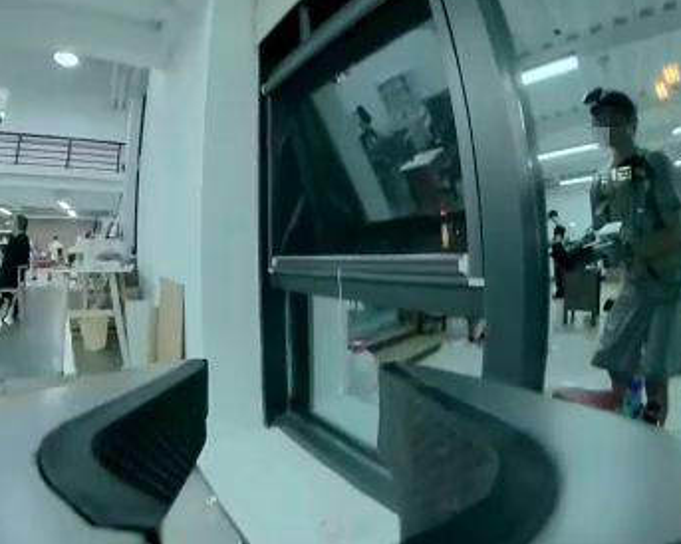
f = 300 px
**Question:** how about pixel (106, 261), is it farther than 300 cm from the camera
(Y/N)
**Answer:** N

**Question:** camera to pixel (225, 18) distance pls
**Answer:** 96.6 cm

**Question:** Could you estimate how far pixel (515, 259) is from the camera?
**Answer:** 50.6 cm

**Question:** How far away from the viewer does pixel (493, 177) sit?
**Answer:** 51.5 cm

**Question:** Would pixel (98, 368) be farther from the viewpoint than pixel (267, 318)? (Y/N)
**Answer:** Y

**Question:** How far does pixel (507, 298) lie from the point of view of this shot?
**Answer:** 52.2 cm

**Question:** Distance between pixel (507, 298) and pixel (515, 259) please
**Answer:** 7.1 cm

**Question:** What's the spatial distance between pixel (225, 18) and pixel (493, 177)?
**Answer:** 129.8 cm

